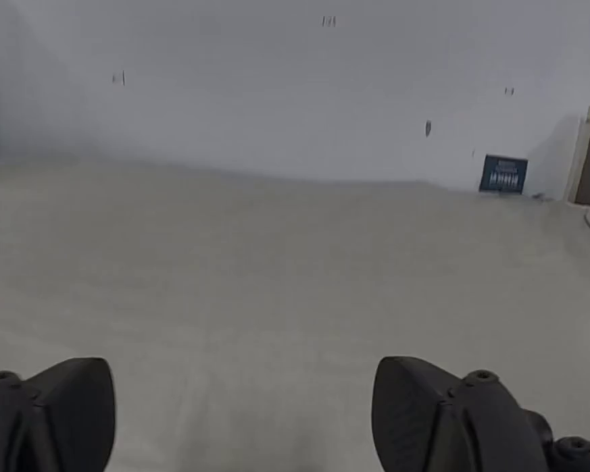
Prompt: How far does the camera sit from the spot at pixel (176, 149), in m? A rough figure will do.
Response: 1.14 m

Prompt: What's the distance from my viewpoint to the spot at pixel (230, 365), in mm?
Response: 433 mm

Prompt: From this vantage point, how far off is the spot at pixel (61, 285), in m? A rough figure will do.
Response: 0.50 m

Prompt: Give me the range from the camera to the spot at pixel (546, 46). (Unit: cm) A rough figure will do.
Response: 99 cm

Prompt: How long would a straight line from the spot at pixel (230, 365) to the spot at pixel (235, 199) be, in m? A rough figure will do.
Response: 0.52 m

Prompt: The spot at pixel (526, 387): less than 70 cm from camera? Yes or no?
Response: yes

